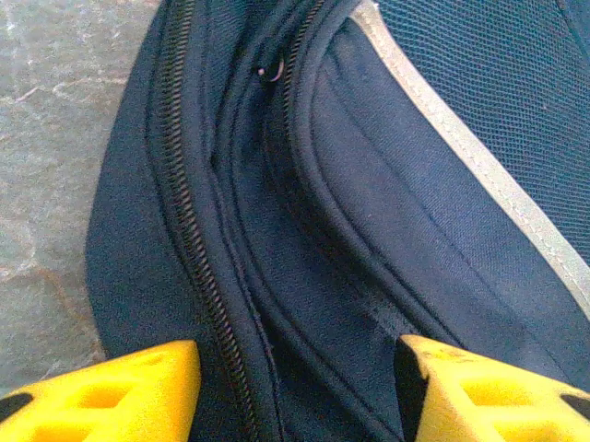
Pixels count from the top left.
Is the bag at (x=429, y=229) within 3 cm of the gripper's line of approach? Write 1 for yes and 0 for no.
0

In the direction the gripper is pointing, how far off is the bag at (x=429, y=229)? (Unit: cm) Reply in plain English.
Roughly 6 cm.

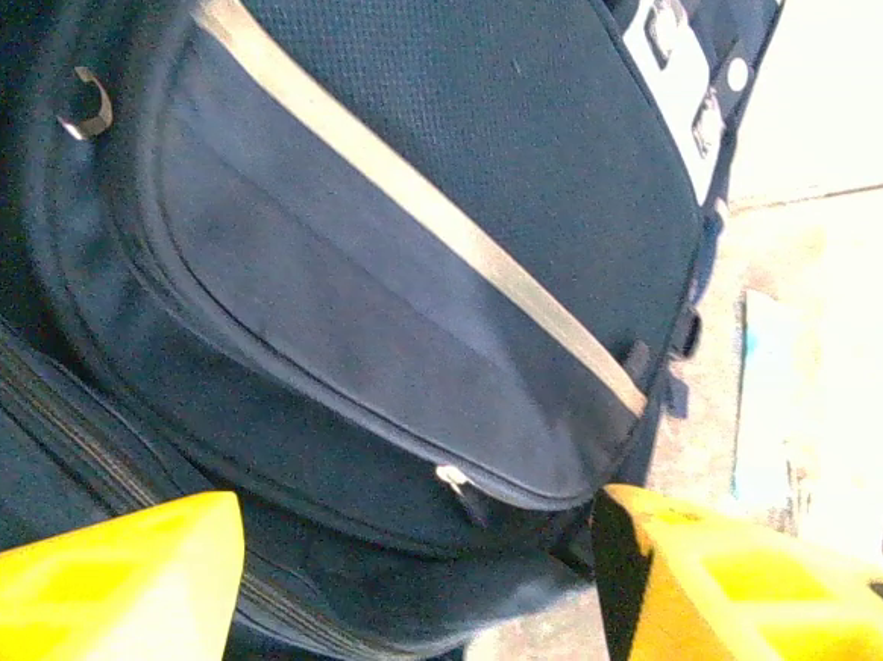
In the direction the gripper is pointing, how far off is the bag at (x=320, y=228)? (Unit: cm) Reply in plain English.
Roughly 7 cm.

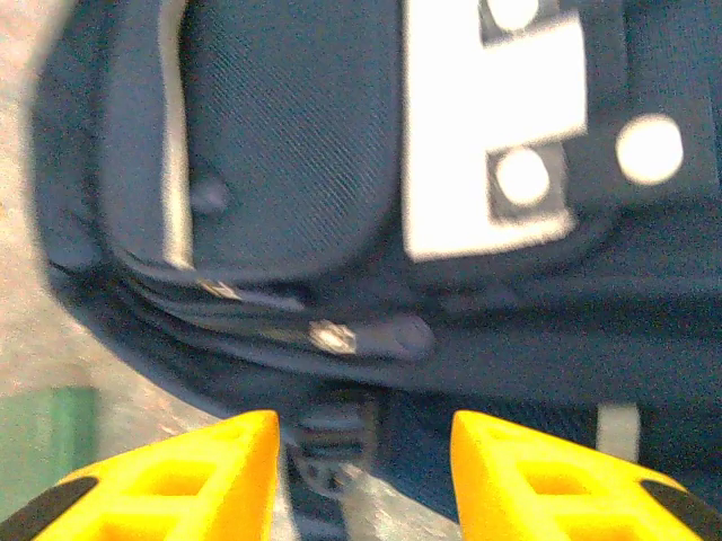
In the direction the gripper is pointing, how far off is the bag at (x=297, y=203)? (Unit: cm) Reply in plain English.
Roughly 10 cm.

